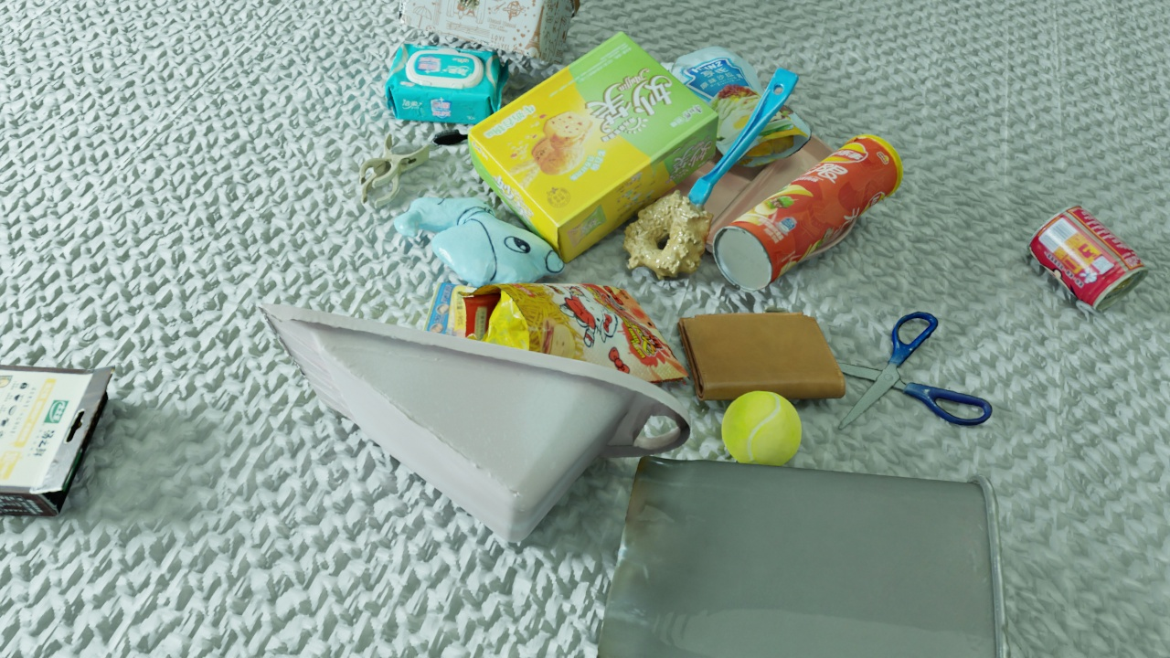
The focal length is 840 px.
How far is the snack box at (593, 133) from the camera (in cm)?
86.0
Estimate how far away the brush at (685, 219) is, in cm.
82.9
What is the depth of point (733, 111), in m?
0.93
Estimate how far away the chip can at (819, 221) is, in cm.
82.1
